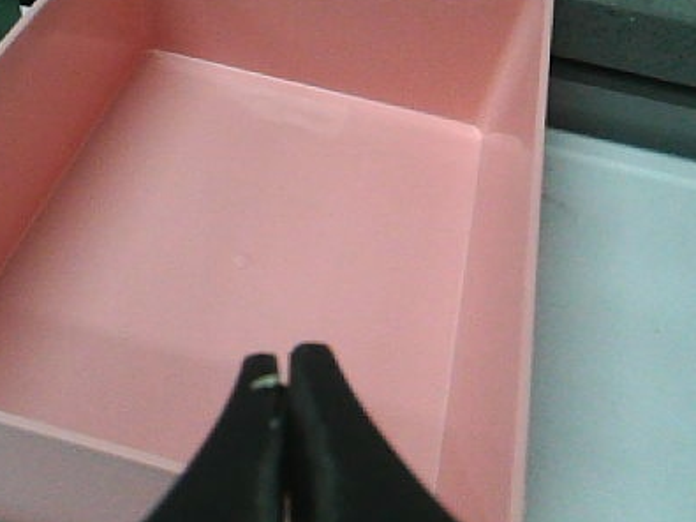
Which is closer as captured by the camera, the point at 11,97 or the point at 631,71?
the point at 11,97

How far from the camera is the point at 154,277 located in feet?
1.379

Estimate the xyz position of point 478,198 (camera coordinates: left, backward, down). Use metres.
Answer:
(-0.072, -0.485, -0.035)

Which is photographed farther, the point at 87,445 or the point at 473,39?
the point at 473,39

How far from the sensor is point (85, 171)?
1.500ft

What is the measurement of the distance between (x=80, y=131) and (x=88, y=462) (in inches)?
9.63

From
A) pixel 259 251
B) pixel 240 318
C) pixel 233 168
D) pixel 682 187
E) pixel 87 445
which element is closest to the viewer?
pixel 87 445

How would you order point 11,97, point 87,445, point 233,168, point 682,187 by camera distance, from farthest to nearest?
point 682,187 > point 233,168 > point 11,97 > point 87,445

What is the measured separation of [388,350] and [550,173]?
0.174 metres

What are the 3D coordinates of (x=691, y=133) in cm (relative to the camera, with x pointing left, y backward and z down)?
(-20.7, -54.1, -7.8)

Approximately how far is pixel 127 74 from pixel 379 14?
0.156m

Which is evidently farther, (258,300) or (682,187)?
(682,187)

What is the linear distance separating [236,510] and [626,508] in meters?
0.349

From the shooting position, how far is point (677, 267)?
1.611 feet

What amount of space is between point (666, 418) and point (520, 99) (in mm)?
166

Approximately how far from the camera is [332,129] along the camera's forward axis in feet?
1.681

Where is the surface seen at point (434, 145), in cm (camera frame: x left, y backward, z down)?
(-5.1, -51.7, -6.9)

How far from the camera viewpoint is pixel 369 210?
0.475 metres

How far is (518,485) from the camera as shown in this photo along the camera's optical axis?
0.277m

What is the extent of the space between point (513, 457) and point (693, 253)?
26.4 centimetres

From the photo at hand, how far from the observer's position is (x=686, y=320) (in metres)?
0.468

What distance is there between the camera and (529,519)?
382 mm

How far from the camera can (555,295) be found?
46.4 cm
